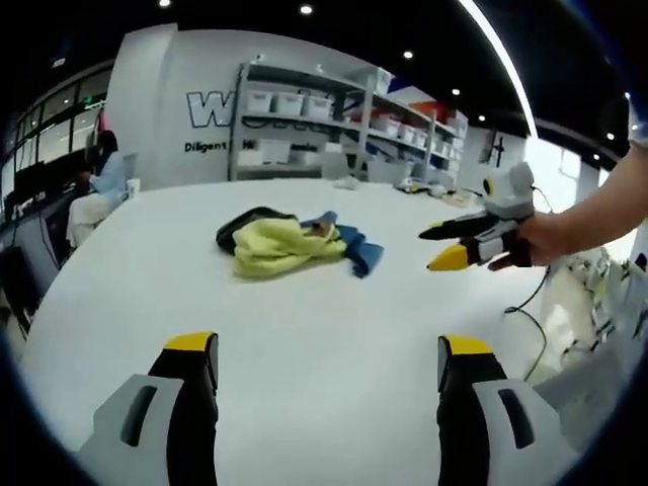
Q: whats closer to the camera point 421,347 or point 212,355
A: Point 212,355.
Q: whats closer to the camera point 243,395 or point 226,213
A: Point 243,395.
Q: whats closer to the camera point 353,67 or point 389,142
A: Point 353,67.
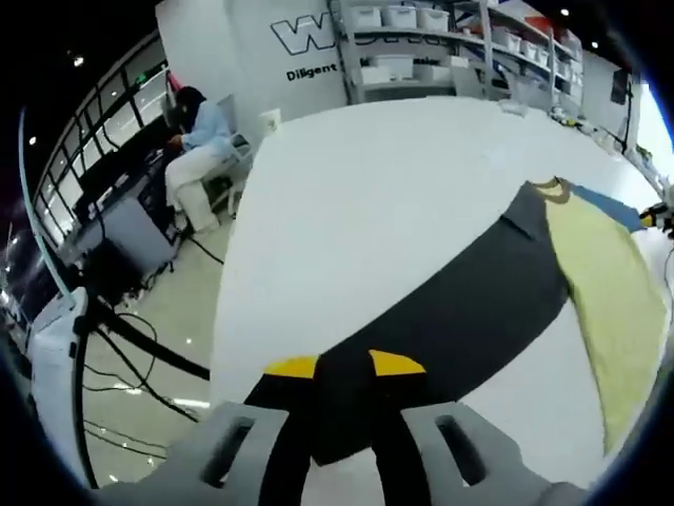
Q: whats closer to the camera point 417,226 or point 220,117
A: Point 417,226.
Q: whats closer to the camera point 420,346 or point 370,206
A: Point 420,346.
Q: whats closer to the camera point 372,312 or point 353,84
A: Point 372,312.
